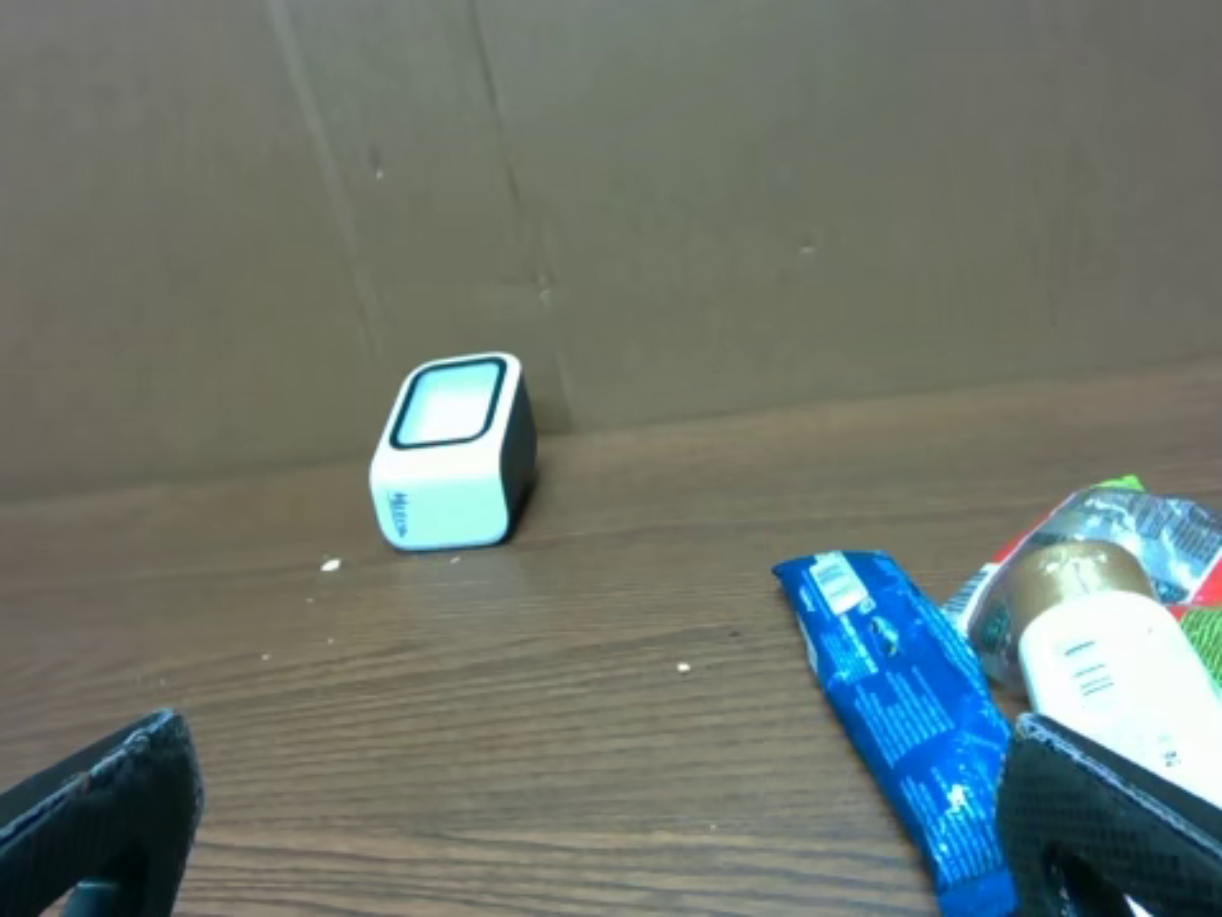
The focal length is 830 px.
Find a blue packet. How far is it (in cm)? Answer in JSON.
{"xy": [892, 658], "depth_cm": 32.2}
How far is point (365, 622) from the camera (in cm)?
47.8
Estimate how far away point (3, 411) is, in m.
0.77
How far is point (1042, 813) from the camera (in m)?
0.09
